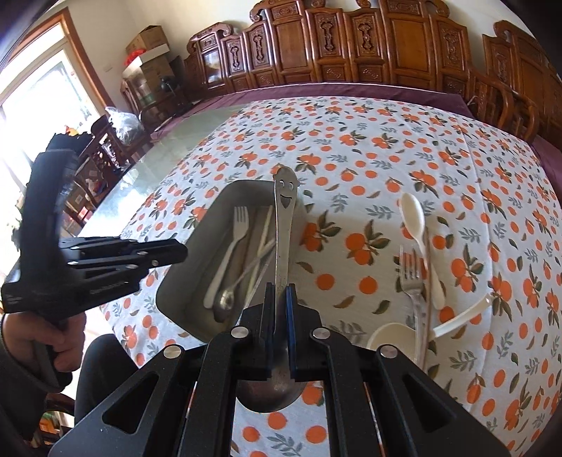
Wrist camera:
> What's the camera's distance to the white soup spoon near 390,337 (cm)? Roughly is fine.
roughly 17 cm
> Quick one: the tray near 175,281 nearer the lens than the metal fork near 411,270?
no
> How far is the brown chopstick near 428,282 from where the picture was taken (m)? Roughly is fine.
roughly 0.20 m
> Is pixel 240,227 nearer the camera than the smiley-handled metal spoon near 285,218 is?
no
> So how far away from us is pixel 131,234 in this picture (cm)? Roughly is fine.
roughly 41 cm
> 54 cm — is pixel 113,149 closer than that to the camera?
no
